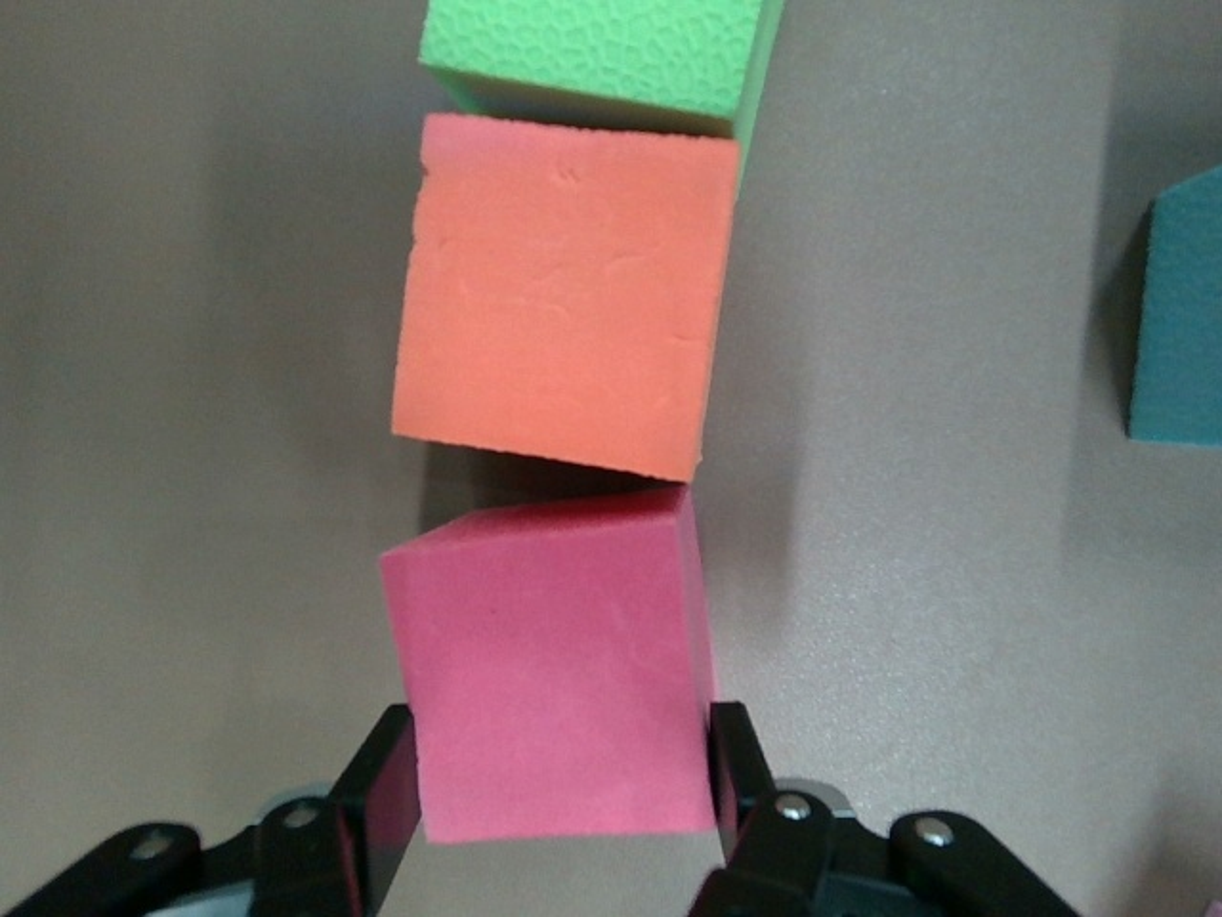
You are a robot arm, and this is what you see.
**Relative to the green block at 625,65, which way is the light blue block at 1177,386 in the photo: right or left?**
right

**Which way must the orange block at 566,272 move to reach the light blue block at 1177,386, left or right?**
right

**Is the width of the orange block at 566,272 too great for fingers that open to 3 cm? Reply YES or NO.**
YES

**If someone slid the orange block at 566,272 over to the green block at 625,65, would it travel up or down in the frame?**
up

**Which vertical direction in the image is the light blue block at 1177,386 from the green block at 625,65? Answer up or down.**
down

